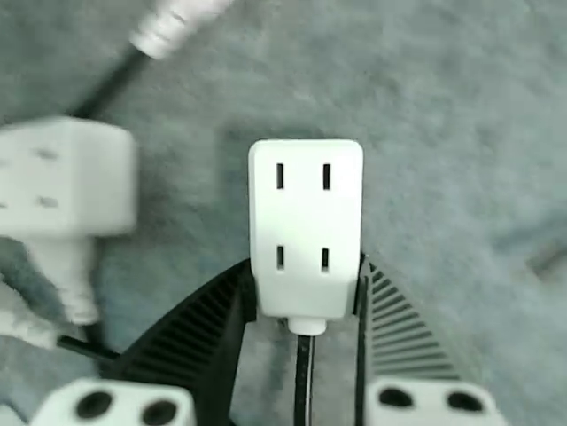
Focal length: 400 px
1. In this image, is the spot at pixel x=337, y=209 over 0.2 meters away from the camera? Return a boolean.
False
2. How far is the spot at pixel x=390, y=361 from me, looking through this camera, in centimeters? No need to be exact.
About 9 centimeters.
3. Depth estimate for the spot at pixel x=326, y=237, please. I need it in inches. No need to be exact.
About 5 inches.
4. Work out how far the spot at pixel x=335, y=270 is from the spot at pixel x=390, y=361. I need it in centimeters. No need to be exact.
About 4 centimeters.
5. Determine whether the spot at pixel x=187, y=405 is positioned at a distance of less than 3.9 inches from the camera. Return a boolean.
True
